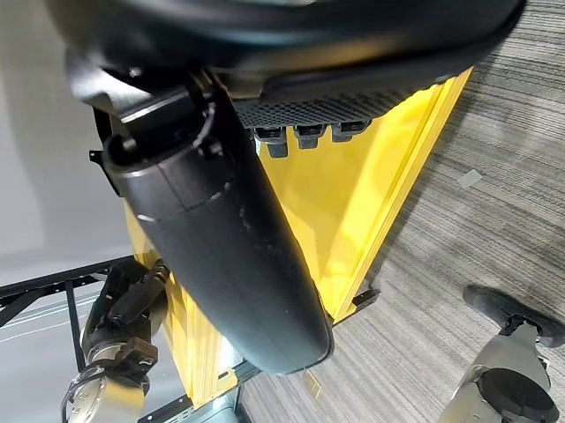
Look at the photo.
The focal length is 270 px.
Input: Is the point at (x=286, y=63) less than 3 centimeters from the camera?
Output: No.
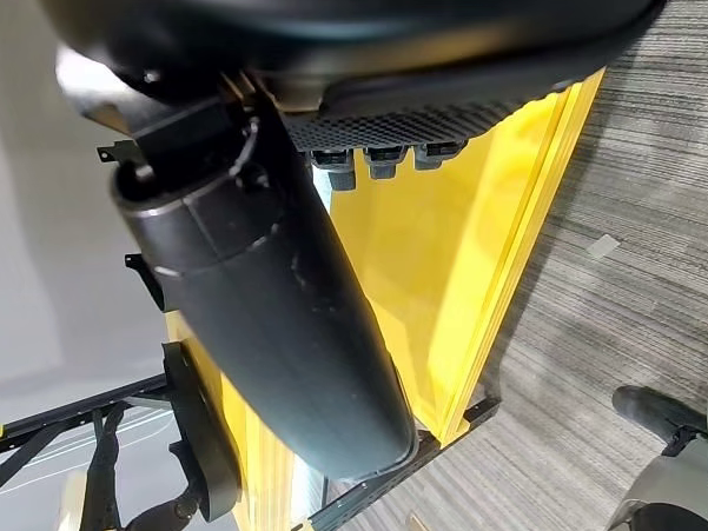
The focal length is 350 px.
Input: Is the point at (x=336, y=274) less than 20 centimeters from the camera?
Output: Yes.
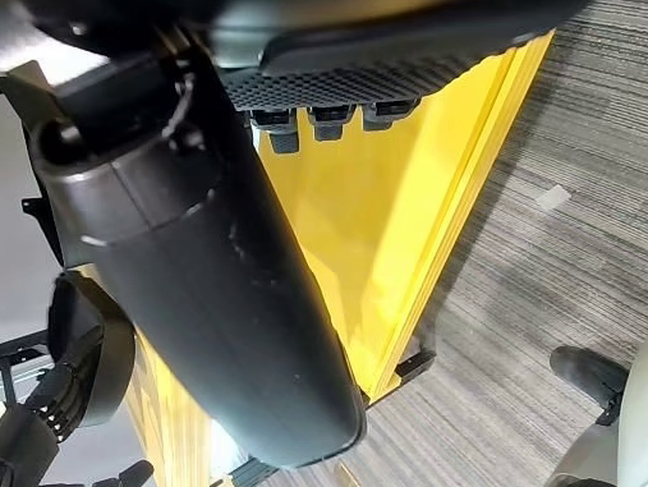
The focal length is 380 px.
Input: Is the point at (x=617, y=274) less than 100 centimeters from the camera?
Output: Yes.
